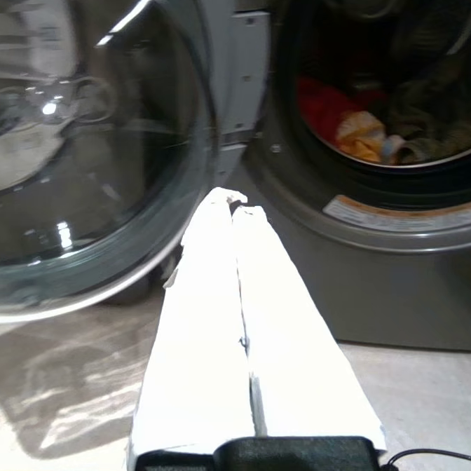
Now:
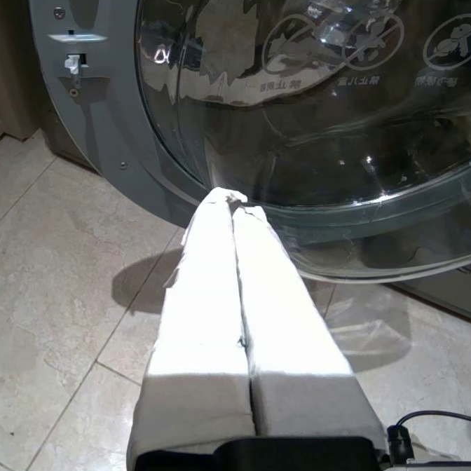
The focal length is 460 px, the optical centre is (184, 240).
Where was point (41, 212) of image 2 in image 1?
out of view
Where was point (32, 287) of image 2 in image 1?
out of view
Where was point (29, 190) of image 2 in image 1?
out of view
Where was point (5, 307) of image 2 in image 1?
out of view
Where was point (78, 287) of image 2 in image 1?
out of view
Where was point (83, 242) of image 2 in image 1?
out of view
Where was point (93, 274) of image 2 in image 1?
out of view
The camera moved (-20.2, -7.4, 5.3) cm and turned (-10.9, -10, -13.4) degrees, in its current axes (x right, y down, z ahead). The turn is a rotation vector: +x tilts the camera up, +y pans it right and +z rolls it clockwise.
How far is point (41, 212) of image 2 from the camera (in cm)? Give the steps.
Same point in image 1: out of view, so can't triangulate
Estimated depth ~ 91.9 cm
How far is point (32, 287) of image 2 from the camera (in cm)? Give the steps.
Same point in image 1: out of view, so can't triangulate
Estimated depth ~ 82.8 cm
